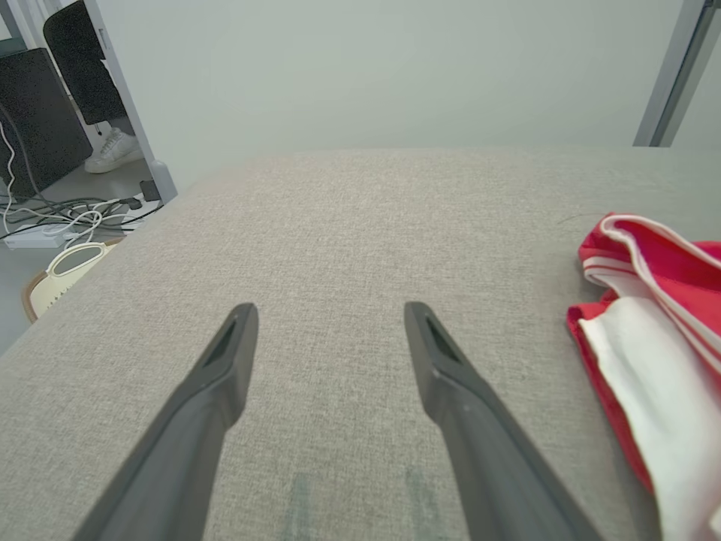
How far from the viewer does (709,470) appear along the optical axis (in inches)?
4.91

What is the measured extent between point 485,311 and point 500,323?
1.1 centimetres

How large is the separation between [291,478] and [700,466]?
14.8 centimetres

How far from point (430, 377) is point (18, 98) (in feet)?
5.35

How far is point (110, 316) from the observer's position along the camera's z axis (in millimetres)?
242

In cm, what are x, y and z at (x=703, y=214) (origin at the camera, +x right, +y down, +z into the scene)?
(24.0, -3.9, 26.3)

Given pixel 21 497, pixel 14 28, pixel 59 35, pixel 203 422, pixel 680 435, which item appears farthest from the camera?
pixel 14 28

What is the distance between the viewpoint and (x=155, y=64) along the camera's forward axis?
25.76 inches

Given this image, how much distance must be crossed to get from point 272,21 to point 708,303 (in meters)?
0.67

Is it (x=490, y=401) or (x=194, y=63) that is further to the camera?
(x=194, y=63)

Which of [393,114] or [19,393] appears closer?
[19,393]

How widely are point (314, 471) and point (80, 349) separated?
0.567 ft

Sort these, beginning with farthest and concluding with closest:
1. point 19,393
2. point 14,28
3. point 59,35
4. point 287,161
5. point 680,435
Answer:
1. point 14,28
2. point 59,35
3. point 287,161
4. point 19,393
5. point 680,435

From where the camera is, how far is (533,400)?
169 mm

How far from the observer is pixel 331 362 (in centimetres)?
19.3

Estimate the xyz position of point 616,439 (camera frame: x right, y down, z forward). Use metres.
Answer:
(0.104, 0.069, 0.154)

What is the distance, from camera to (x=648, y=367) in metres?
0.15

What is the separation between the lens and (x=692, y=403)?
13.5cm

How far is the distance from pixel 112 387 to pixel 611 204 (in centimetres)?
35.5

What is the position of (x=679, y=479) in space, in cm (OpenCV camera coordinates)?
(10.7, 7.0, 12.6)

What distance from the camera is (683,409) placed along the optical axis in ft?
0.44

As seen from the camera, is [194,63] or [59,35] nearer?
[194,63]

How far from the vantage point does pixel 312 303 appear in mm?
228
